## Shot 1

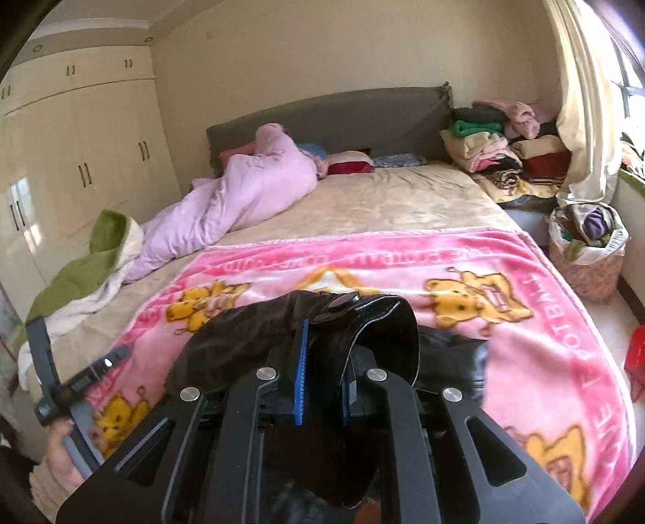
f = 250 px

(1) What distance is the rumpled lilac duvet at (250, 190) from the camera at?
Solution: 92.0cm
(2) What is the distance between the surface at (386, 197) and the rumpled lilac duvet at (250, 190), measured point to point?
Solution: 57.6cm
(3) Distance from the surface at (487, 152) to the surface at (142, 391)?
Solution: 176.7cm
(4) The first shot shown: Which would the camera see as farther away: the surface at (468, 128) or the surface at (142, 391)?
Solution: the surface at (468, 128)
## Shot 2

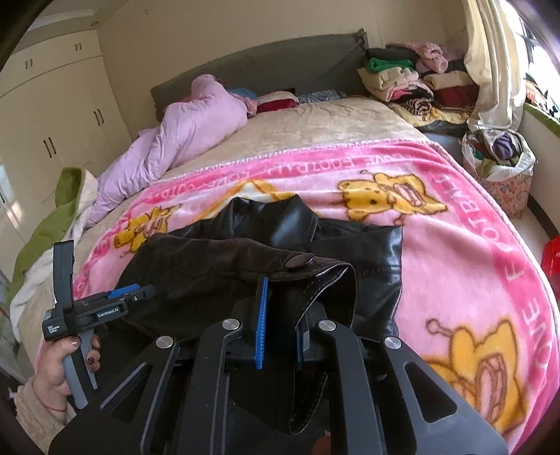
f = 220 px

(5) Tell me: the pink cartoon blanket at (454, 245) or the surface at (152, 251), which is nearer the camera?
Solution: the pink cartoon blanket at (454, 245)
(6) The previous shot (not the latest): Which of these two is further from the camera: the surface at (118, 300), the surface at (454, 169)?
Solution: the surface at (454, 169)
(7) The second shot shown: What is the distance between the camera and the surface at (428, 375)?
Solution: 4.3cm
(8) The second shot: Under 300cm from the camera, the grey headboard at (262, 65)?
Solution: yes
